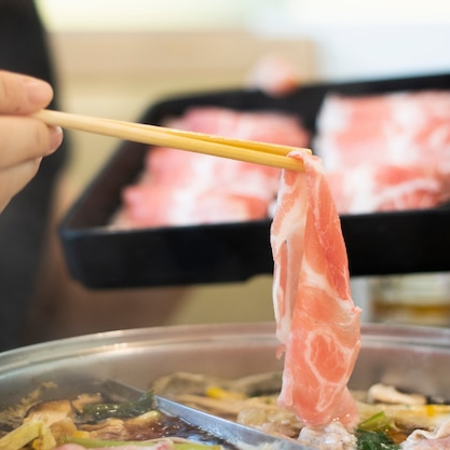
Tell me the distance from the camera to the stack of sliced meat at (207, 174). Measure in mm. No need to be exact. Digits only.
680

